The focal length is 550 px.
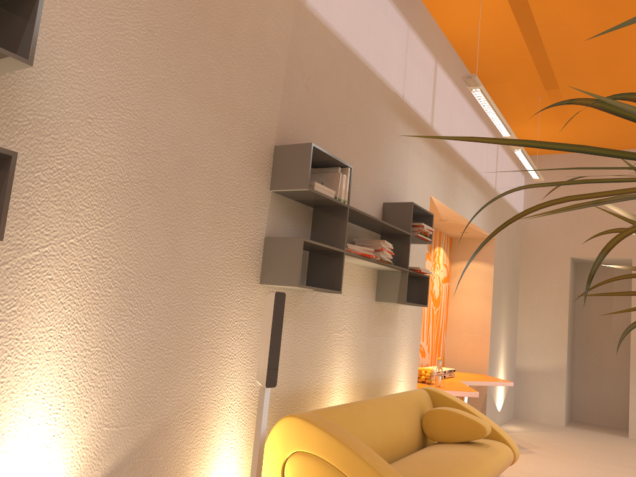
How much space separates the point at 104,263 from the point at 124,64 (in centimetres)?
81

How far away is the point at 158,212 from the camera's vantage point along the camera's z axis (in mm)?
2403

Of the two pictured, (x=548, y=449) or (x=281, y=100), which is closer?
(x=281, y=100)

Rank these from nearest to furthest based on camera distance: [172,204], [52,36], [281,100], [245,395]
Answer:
[52,36], [172,204], [245,395], [281,100]

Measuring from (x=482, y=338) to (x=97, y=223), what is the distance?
6307mm

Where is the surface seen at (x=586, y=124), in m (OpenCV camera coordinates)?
(3.73, -1.59, 7.67)

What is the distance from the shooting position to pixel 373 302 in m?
4.28

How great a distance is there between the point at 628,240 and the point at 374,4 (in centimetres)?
619

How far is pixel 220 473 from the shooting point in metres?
2.77

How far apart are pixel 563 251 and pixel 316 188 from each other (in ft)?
22.7

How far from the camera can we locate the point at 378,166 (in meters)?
4.32

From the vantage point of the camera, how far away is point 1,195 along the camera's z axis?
5.23 feet

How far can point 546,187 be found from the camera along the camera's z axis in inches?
356

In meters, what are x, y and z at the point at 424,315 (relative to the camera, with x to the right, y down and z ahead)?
(1.34, 0.98, 6.95)

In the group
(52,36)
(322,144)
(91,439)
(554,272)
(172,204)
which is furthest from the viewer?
(554,272)

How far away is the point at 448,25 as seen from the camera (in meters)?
5.44

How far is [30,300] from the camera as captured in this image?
191 cm

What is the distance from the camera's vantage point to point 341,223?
11.1 ft

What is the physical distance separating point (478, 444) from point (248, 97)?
2.82 m

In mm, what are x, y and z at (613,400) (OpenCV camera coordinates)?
(4728, 2590, 8818)

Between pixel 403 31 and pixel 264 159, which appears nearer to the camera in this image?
pixel 264 159

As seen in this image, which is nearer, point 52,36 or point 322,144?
point 52,36

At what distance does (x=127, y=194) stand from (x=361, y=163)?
214 centimetres
